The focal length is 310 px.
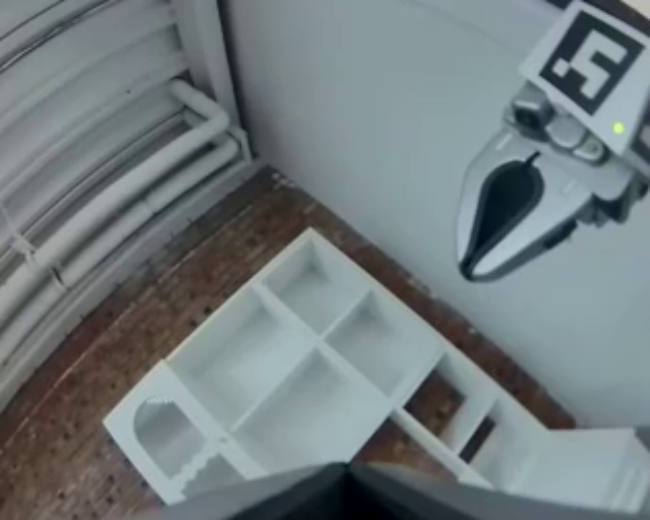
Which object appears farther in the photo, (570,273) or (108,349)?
(108,349)

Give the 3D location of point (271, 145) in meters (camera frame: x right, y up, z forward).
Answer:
(-0.275, 0.596, 1.593)

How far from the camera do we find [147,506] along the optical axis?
0.902 metres

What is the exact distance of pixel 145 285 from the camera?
136.8 centimetres

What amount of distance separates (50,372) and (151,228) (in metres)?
0.857

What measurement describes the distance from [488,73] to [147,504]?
1.794 metres

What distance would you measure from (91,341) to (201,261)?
0.648m

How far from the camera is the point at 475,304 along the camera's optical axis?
123.6 centimetres

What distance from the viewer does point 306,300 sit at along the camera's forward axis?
4.237ft

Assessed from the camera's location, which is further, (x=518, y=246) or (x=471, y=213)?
(x=471, y=213)

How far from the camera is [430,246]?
1233 mm

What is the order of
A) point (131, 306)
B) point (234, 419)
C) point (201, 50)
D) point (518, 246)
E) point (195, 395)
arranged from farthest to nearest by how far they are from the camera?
point (131, 306) → point (201, 50) → point (234, 419) → point (195, 395) → point (518, 246)

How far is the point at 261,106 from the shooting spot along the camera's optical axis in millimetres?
1418

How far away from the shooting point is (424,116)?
0.878 meters

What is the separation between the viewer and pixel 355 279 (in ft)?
3.682

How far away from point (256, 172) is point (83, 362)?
130.3 cm

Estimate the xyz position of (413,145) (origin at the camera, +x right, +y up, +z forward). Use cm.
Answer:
(28.1, 37.3, 97.5)

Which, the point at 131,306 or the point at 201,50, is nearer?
the point at 201,50

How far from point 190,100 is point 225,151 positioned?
29.2cm

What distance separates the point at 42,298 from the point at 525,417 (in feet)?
6.210

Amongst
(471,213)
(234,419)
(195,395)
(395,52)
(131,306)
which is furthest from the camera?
(131,306)

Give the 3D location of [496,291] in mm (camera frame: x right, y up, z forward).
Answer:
(656, -109, 1103)

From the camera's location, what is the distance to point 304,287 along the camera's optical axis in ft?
4.321
